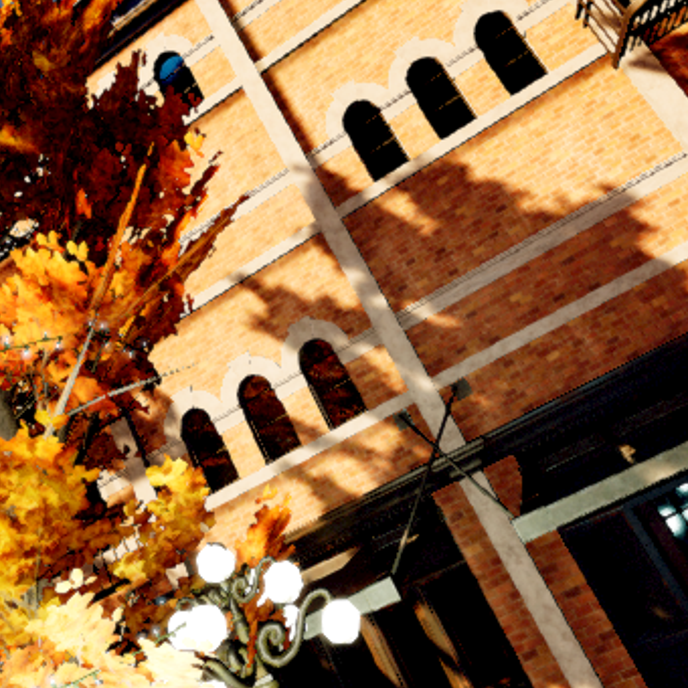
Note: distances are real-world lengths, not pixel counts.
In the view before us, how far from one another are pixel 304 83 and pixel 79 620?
7.29 meters

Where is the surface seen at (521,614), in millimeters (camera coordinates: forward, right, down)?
(7714, 1913, 2944)

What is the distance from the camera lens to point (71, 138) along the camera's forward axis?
4.83 metres

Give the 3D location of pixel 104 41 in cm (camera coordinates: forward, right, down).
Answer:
(628, -251, -316)

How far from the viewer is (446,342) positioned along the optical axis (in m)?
8.04

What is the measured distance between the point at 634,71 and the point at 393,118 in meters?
2.80

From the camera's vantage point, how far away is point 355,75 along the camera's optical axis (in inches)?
334

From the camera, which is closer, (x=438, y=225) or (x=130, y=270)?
(x=130, y=270)

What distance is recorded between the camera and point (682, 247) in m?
7.35

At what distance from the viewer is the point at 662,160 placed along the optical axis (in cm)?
750

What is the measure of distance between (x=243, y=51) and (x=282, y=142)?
60.9 inches

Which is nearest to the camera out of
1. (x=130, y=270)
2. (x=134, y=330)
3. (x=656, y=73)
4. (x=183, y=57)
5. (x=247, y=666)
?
(x=247, y=666)

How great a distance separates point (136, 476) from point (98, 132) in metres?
4.81

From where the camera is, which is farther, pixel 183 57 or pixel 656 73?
pixel 183 57

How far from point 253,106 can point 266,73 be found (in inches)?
22.3

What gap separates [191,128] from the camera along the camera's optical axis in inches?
359

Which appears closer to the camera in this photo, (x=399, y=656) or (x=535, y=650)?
(x=535, y=650)

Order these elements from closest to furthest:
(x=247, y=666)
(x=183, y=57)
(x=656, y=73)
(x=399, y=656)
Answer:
(x=247, y=666), (x=656, y=73), (x=399, y=656), (x=183, y=57)

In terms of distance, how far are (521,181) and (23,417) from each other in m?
7.44

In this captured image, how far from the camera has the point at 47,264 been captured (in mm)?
4049

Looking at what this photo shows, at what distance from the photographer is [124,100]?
604cm

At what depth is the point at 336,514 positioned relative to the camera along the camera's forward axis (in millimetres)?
8115

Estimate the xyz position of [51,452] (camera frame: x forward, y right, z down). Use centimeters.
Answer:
(402, -186, 67)
